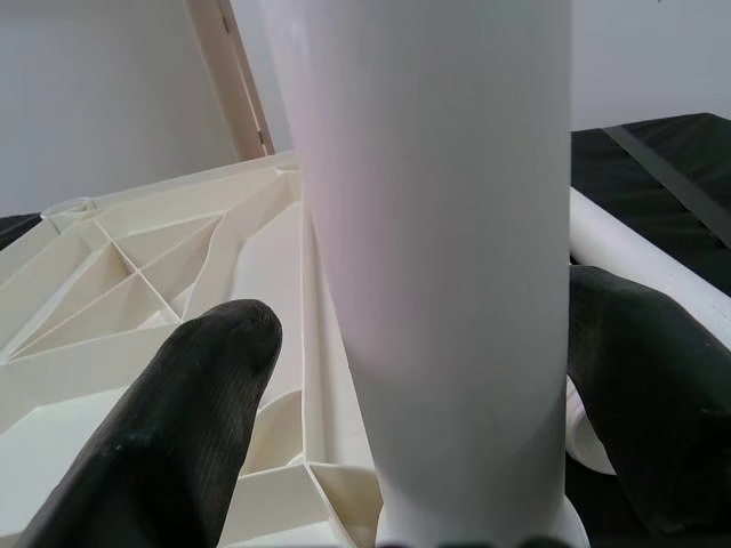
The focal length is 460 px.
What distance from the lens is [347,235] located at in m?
0.065

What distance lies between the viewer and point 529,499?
7.9 centimetres

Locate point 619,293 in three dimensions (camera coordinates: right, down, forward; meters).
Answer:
(0.041, 0.004, 0.075)

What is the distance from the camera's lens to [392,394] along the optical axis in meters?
0.073

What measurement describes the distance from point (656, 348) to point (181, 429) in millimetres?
67

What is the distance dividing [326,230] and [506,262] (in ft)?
0.085

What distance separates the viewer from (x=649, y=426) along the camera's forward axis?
6.5 centimetres

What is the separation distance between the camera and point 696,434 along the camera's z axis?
0.058m

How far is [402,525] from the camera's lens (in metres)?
0.089

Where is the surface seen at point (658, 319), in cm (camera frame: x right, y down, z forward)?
(4.3, 0.8, 6.8)

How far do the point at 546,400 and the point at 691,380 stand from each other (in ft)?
0.063

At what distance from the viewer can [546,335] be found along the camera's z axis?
66 millimetres

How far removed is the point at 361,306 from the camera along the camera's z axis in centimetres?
6.8

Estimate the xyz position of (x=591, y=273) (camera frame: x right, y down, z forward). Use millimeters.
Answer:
(41, 1, 84)

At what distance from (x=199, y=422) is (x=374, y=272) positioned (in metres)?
0.033

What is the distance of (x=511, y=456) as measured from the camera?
0.239 ft

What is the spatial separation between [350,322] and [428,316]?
0.54 inches

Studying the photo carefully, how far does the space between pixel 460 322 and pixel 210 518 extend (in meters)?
0.046
